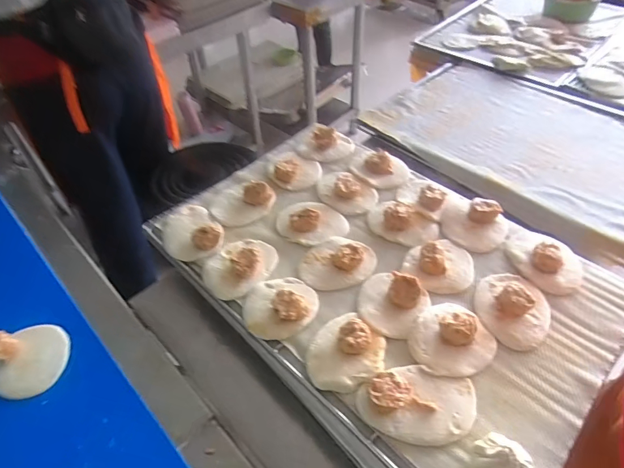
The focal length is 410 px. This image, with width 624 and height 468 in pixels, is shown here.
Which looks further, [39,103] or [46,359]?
[39,103]

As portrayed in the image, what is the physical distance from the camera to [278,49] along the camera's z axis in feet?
7.728

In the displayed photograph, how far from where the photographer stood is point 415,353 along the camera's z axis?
49.0 centimetres

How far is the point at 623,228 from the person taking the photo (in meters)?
0.671

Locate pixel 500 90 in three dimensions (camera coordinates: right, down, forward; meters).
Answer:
(0.453, -0.343, 0.990)

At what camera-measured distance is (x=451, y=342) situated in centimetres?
49.7

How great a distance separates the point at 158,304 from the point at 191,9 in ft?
3.784

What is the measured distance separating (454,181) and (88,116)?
0.841 meters

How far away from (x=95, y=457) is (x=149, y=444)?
56mm

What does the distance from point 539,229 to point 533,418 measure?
1.232 ft

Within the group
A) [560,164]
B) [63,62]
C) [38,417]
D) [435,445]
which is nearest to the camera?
[435,445]

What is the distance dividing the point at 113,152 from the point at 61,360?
649 millimetres

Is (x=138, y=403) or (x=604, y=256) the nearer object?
(x=138, y=403)

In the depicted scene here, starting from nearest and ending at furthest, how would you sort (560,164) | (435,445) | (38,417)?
(435,445) → (38,417) → (560,164)

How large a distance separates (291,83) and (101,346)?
85.76 inches

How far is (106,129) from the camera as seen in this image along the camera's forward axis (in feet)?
3.315

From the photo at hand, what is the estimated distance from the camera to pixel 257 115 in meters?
1.919

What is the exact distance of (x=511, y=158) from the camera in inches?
31.84

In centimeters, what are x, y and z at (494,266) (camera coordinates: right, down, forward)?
(25.4, 4.5, 57.5)

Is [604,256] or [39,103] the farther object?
[39,103]

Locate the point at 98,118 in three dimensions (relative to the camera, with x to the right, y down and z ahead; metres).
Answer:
(-0.512, -0.276, 0.988)

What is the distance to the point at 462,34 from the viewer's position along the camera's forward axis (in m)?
1.184

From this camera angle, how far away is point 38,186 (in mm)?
1835
